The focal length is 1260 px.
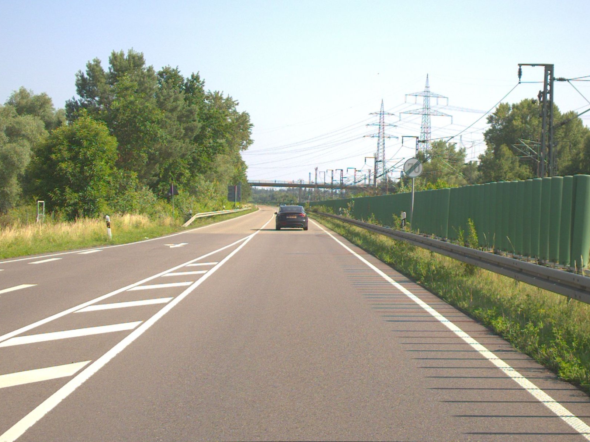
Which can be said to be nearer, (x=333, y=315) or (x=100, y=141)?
(x=333, y=315)

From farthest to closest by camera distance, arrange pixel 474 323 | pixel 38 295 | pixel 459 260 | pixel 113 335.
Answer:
pixel 459 260 → pixel 38 295 → pixel 474 323 → pixel 113 335

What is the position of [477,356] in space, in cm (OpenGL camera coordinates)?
(183, -134, -1261)

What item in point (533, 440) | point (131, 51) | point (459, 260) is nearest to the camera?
point (533, 440)

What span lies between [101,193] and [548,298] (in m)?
43.6

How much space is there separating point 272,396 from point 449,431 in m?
1.90

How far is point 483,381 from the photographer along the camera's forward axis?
10694mm

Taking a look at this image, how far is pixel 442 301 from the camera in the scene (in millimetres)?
19384

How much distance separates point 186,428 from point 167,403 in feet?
3.37

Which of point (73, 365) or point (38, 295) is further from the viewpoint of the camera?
point (38, 295)

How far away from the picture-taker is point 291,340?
45.6 ft

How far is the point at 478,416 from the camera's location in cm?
911

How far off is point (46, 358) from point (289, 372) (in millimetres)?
2535

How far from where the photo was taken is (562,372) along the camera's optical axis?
1154 centimetres

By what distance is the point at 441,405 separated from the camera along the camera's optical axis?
9.40 meters

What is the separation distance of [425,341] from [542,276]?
4.19 metres

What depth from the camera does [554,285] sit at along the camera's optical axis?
1652 cm

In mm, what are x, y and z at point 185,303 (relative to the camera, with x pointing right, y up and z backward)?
(-1611, -1206, -18632)

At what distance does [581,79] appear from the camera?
2362 inches

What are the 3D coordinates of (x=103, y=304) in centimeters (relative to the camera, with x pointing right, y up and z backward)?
(-282, -122, -1870)

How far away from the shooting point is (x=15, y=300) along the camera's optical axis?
61.8ft

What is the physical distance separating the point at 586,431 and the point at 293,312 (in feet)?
29.4

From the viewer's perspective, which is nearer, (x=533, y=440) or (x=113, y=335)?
(x=533, y=440)
